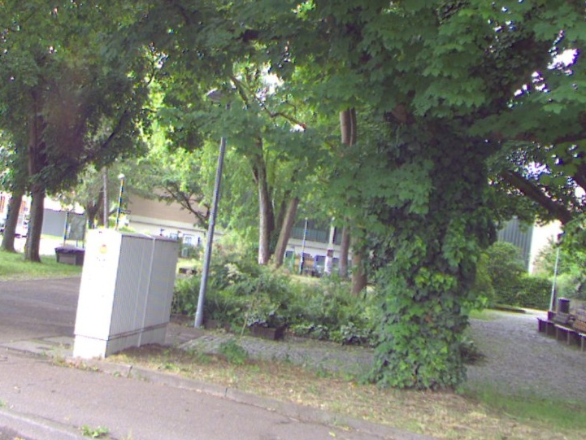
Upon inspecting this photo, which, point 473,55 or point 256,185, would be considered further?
point 256,185

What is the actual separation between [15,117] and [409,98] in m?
18.0

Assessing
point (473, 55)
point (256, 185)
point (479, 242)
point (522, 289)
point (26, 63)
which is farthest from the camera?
point (522, 289)

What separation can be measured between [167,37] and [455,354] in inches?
190

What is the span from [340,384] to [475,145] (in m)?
2.83

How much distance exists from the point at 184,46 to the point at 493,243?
4.65m

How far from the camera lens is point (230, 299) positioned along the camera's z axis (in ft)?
48.4

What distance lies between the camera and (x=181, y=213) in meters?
71.4

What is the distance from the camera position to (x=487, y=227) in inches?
343

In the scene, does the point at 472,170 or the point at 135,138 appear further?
the point at 135,138

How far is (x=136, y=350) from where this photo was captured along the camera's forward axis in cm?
886

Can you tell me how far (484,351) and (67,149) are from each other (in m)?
14.4

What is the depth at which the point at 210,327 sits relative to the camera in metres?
14.4

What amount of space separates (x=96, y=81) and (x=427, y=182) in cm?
1984

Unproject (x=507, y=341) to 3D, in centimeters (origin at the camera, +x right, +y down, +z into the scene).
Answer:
(547, 306, 2225)

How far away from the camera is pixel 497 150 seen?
8.86 meters

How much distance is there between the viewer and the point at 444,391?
8806 millimetres

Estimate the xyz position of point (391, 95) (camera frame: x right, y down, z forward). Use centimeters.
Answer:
(85, -108, 750)

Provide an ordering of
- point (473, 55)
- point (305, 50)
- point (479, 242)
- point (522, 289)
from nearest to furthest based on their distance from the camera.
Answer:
point (473, 55)
point (305, 50)
point (479, 242)
point (522, 289)

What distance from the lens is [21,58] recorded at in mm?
21104

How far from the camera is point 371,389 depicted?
28.9ft

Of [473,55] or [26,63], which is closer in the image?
[473,55]

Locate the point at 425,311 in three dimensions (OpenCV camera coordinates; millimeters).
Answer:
(1321, 916, 8642)
